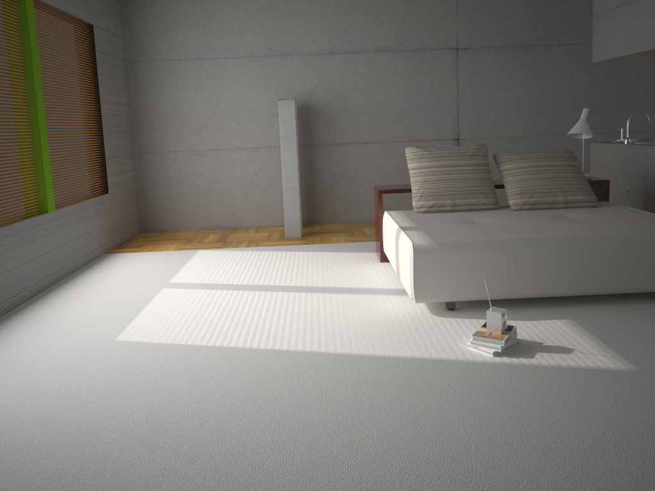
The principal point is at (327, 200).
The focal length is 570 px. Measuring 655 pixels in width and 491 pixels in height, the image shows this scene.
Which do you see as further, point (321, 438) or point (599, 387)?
point (599, 387)

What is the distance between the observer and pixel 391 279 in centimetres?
491

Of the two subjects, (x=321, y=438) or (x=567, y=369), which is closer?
(x=321, y=438)

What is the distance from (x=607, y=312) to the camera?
386cm

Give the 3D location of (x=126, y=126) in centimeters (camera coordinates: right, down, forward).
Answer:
(-264, -96, 742)

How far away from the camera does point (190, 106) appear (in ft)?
25.1

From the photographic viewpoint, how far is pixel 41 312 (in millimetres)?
4385

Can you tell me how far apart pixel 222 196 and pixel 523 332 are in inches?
201

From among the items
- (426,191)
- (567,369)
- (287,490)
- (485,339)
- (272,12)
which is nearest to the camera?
(287,490)

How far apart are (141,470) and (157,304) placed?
2297mm

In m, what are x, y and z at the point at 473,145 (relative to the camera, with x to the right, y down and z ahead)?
(1.40, -0.53, 5.44)

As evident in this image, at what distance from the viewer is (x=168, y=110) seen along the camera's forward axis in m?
7.65

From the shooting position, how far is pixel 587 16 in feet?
25.0

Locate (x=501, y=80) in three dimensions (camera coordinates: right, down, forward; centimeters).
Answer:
(237, -164, 770)

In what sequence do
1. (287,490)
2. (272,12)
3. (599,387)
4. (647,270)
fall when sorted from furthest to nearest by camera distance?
1. (272,12)
2. (647,270)
3. (599,387)
4. (287,490)

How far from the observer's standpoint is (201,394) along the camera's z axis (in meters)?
2.91

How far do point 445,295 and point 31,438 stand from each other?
8.52ft

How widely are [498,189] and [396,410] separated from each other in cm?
573

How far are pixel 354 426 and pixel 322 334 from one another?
117 cm

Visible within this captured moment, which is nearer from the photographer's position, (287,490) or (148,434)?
(287,490)

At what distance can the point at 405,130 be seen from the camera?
25.5 feet

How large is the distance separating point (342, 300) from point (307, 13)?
455 cm

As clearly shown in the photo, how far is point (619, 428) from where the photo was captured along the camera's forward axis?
8.00 ft
